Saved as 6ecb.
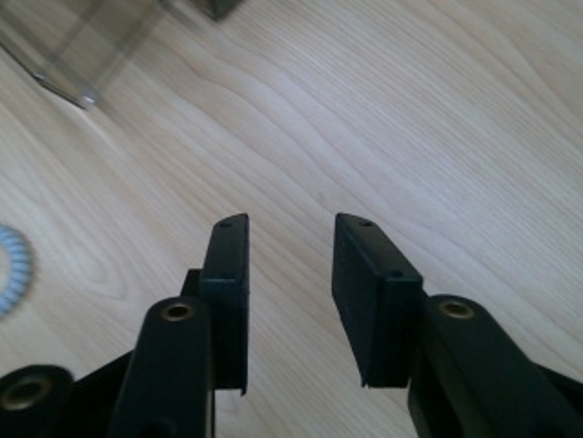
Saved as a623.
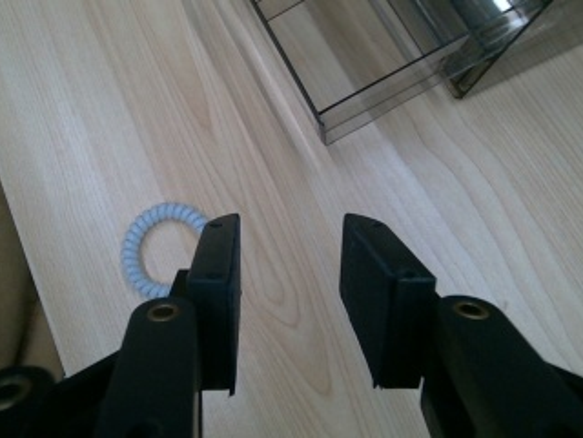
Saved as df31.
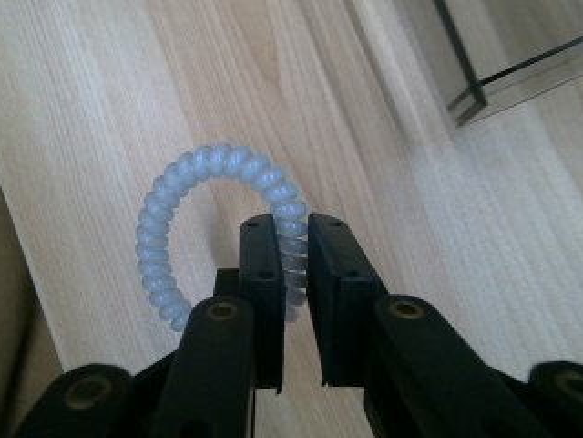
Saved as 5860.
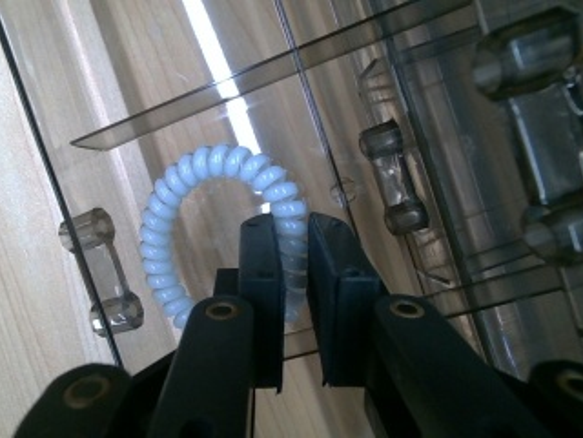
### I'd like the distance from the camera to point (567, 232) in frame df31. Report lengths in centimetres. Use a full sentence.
The distance between the camera and point (567, 232) in frame df31 comes out to 15.9 cm.

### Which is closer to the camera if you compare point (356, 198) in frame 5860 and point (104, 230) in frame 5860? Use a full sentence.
Looking at point (356, 198) in frame 5860 and point (104, 230) in frame 5860, what sits nearer the lens is point (104, 230) in frame 5860.

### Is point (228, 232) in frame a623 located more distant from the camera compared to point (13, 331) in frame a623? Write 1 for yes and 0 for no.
0

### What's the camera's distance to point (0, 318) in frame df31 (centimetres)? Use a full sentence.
Relative to the camera, point (0, 318) in frame df31 sits at a depth of 17.0 cm.

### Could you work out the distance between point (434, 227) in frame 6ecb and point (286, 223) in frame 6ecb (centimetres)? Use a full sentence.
Point (286, 223) in frame 6ecb lies at a distance from point (434, 227) in frame 6ecb of about 7.3 cm.

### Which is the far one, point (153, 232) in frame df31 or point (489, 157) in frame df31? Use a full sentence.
Measured from the camera, the farther of point (153, 232) in frame df31 and point (489, 157) in frame df31 is point (489, 157) in frame df31.

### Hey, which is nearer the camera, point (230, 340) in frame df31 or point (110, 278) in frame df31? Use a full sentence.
Between point (230, 340) in frame df31 and point (110, 278) in frame df31, the one that comes first in depth is point (230, 340) in frame df31.

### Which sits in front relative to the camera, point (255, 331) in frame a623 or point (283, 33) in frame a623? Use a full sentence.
Between point (255, 331) in frame a623 and point (283, 33) in frame a623, the one closer to the camera is point (255, 331) in frame a623.

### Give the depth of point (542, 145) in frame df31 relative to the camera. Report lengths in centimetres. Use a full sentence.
The camera depth at point (542, 145) in frame df31 is 15.9 cm.

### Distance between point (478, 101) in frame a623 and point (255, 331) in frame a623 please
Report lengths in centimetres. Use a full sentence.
The Euclidean distance from point (478, 101) in frame a623 to point (255, 331) in frame a623 measures 18.1 cm.

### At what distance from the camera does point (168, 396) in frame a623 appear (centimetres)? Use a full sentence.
Point (168, 396) in frame a623 lies at roughly 5.0 cm from the camera.

